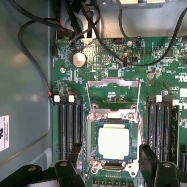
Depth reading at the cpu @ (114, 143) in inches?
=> 9.4 inches or so.
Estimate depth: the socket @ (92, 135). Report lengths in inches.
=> The camera is 9.9 inches from the socket @ (92, 135).
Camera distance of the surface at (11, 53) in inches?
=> 6.5 inches.
